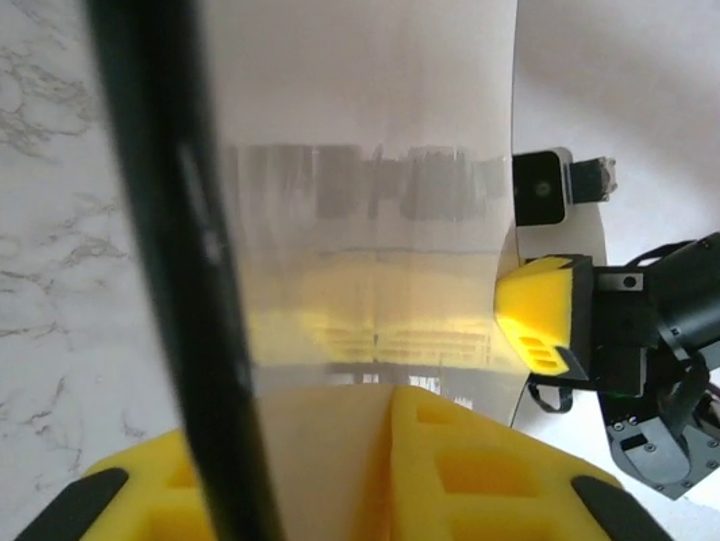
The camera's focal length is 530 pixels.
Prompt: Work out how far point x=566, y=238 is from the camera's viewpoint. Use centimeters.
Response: 29.4

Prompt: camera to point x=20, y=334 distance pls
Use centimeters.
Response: 24.8

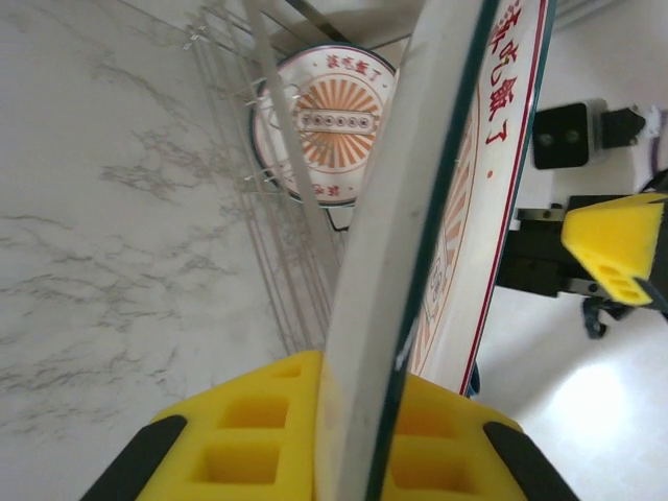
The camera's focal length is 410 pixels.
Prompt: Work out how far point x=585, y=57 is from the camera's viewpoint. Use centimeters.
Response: 66.7

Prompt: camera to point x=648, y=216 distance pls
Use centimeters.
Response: 17.5

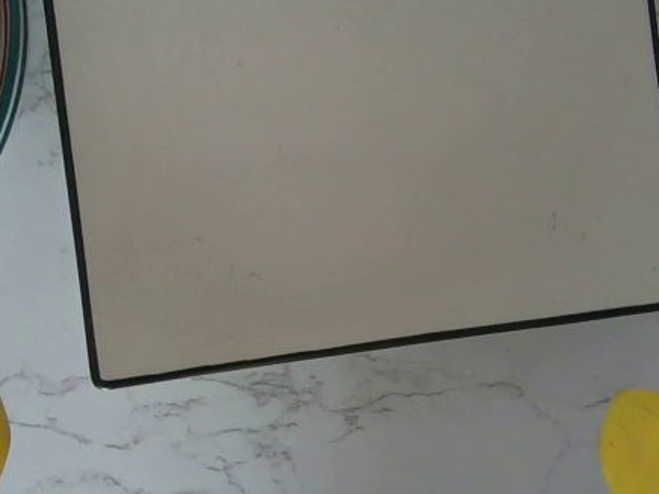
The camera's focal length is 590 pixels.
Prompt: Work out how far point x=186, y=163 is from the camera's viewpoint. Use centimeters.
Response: 20.1

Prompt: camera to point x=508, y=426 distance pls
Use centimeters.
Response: 24.7

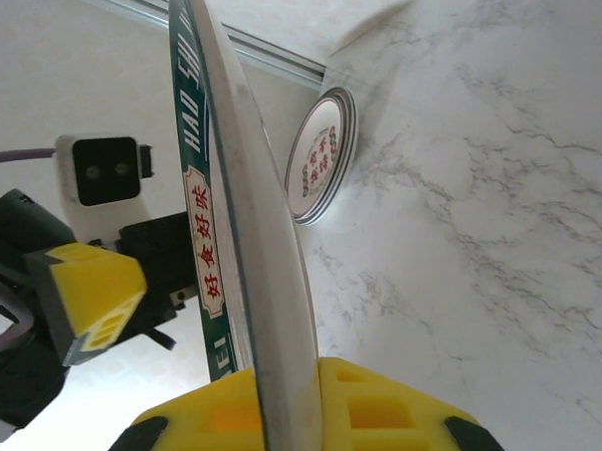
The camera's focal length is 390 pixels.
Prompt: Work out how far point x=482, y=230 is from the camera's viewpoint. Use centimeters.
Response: 29.4

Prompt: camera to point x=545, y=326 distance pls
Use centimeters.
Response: 23.3

